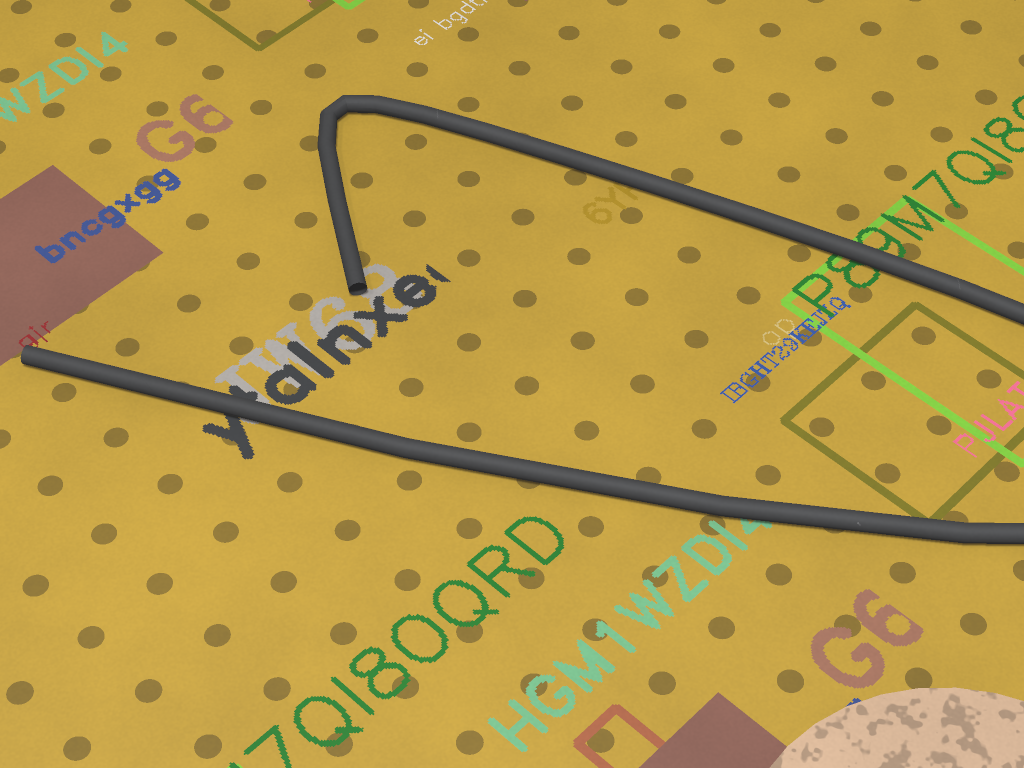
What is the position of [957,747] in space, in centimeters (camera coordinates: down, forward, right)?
(7.0, 42.5, 8.6)

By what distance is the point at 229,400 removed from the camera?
0.479 metres

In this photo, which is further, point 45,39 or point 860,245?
point 45,39

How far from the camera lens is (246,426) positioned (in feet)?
1.575

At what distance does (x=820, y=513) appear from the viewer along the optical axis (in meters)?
0.459

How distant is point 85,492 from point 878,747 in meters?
0.174

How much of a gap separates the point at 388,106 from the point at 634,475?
0.404ft

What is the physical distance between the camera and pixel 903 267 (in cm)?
50.3

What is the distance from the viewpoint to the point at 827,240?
1.668 ft

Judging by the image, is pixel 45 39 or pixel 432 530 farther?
pixel 45 39

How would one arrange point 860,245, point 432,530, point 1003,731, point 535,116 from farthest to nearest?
point 535,116
point 860,245
point 432,530
point 1003,731

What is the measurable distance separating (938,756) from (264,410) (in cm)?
16.0

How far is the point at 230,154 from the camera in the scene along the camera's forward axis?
533 millimetres

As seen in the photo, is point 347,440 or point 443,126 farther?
point 443,126

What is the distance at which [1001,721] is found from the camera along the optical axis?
1.404ft

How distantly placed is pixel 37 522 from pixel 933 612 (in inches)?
7.38

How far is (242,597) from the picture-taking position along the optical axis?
0.452 meters

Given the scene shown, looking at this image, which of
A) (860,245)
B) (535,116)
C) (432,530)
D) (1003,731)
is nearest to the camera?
(1003,731)

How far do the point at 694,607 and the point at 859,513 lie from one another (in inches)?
1.61

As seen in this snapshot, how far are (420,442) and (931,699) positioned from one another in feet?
0.394

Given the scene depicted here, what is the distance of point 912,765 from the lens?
0.422 meters

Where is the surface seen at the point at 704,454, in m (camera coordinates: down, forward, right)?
(0.015, 0.475, 0.042)

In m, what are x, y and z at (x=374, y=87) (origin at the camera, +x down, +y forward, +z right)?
(-0.074, 0.547, -0.034)
